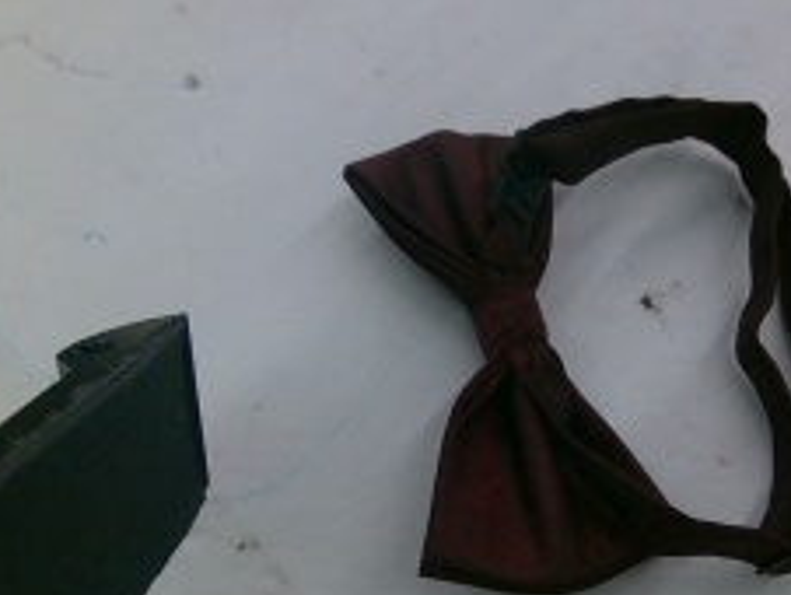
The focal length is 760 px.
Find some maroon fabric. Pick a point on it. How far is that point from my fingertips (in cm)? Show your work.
Where the fingertips would meet: pixel (551, 354), depth ≈ 11.4 cm
Maroon fabric: pixel (551, 509), depth ≈ 15.8 cm
Ahead = object depth − fingertip depth = 15.8 − 11.4 = 4.4 cm
Right of the fingertips ≈ 0.4 cm
Down from the fingertips ≈ 3.5 cm
Distance = √(ahead² + right² + down²) = √(4.4² + 0.4² + 3.5²) = 5.6 cm
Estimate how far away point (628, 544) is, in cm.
16.1
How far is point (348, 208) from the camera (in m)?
0.216
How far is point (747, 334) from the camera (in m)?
0.189
